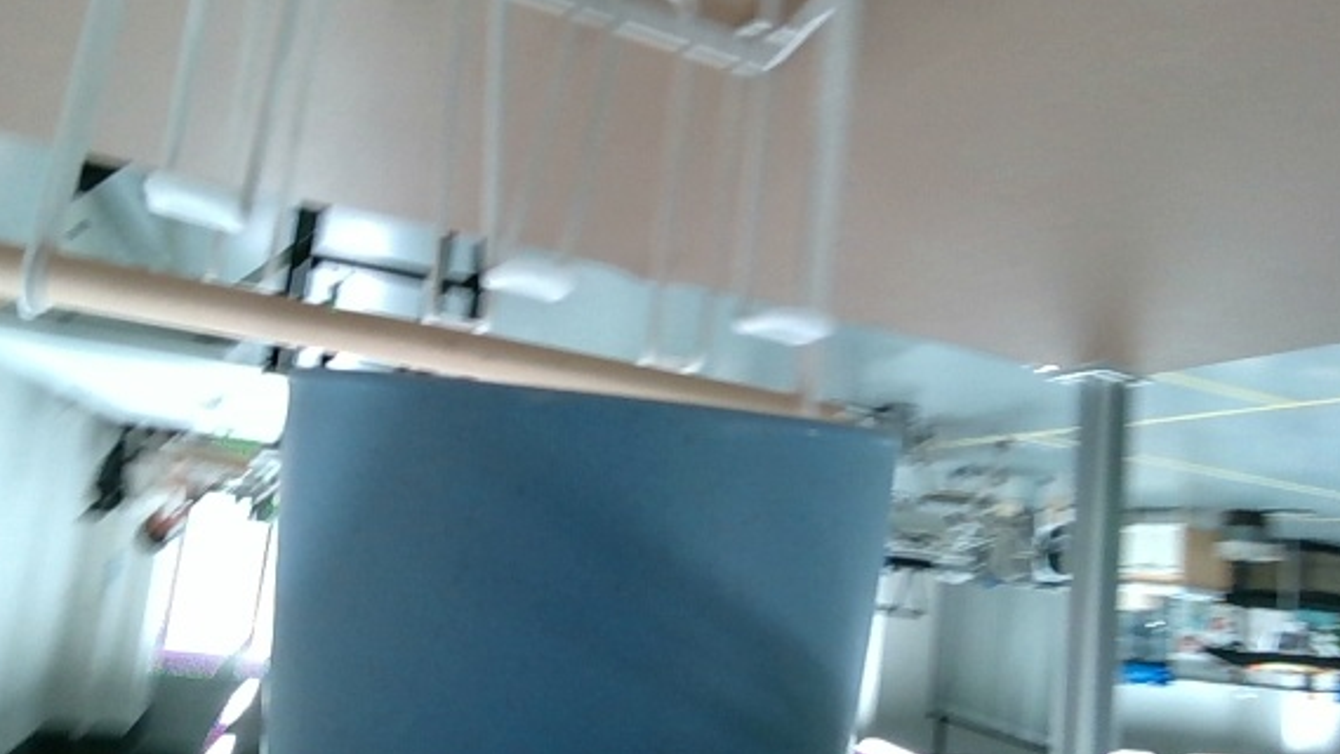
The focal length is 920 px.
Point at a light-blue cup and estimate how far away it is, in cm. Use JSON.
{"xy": [575, 623], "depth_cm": 8.7}
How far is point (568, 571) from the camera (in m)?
0.087
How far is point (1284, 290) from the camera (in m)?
0.597
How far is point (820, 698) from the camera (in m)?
0.099
